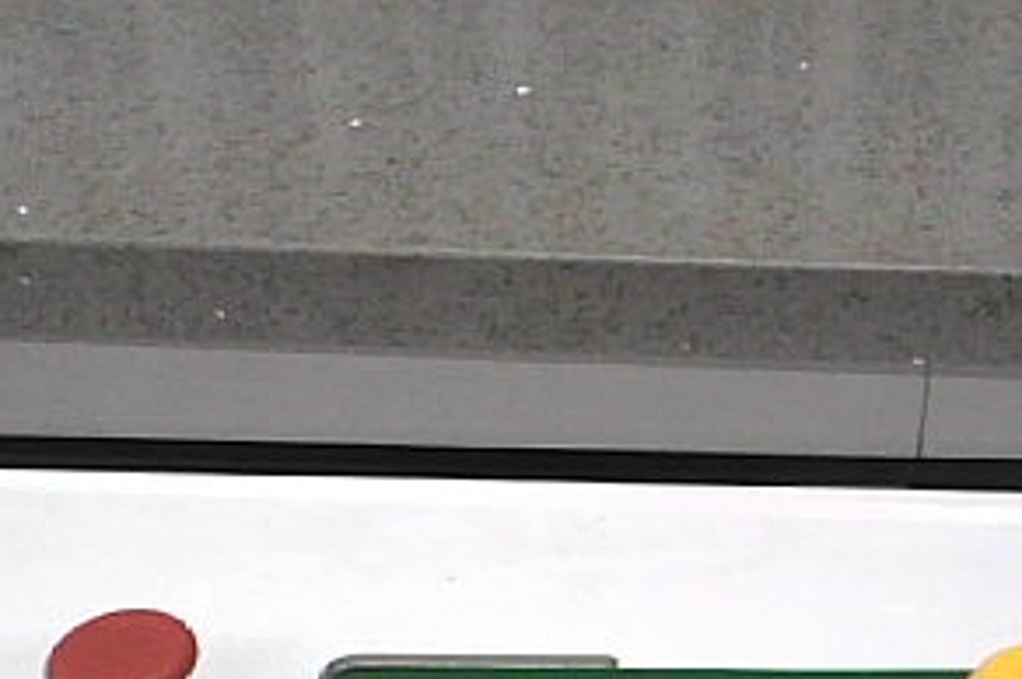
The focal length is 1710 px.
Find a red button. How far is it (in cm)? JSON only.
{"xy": [131, 656], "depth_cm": 45.2}
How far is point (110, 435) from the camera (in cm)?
65.4
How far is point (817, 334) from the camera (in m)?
0.614
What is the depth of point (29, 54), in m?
0.743
